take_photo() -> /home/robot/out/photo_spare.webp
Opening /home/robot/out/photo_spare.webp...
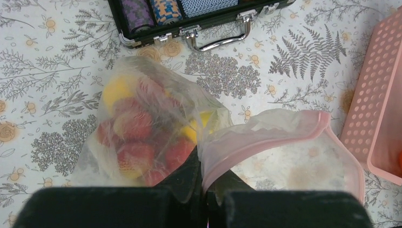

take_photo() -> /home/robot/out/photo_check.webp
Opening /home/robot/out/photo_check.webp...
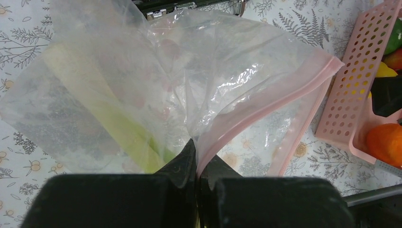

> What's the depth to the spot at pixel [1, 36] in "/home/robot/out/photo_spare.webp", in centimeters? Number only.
36.1
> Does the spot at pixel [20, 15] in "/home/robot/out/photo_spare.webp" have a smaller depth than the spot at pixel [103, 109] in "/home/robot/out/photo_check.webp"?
No.
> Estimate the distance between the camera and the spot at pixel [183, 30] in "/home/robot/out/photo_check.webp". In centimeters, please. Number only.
32.9
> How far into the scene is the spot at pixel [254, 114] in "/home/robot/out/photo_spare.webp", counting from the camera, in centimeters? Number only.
39.2
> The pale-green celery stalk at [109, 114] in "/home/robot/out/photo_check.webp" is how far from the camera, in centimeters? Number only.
31.4
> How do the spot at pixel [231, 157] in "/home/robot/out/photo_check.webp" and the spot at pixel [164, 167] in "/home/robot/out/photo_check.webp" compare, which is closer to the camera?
spot at pixel [164, 167] in "/home/robot/out/photo_check.webp"
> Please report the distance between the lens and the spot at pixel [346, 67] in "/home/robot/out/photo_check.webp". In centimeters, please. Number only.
38.7
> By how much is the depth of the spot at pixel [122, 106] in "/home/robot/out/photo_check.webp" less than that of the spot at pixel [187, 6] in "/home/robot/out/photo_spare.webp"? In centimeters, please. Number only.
5.0
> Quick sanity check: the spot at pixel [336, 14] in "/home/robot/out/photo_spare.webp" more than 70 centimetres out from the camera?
No.
